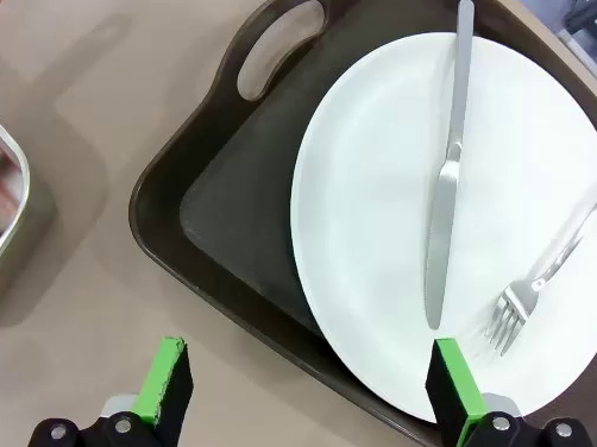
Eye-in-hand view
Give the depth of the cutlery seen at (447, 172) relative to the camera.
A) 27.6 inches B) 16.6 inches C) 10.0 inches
C
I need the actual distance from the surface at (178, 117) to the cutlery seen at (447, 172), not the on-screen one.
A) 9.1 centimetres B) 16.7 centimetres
B
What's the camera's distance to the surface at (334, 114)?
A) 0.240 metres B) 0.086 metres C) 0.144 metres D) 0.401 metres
A
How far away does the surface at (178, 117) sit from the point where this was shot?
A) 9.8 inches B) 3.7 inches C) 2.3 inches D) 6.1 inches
A
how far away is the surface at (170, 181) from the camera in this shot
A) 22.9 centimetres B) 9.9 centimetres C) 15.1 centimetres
A
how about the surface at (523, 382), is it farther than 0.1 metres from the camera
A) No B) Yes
B
